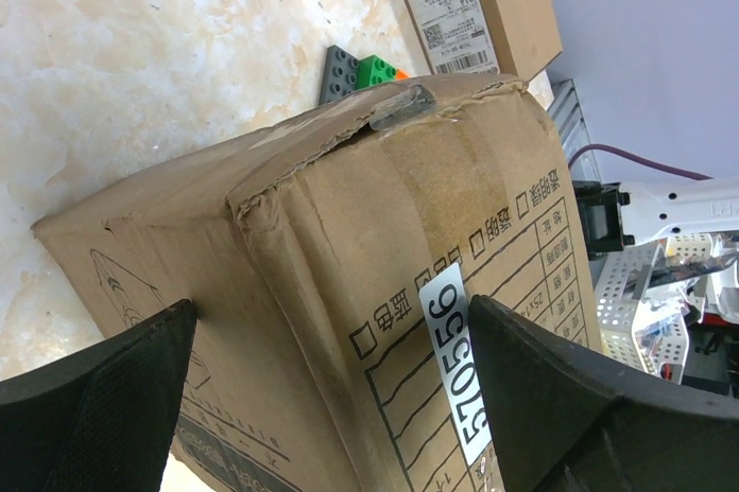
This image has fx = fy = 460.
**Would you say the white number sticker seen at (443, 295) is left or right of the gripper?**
Right

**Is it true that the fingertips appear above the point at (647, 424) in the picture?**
Yes

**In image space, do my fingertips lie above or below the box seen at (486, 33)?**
Below

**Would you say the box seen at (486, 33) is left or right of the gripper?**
Right

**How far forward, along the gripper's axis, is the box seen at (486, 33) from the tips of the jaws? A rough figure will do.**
37 cm

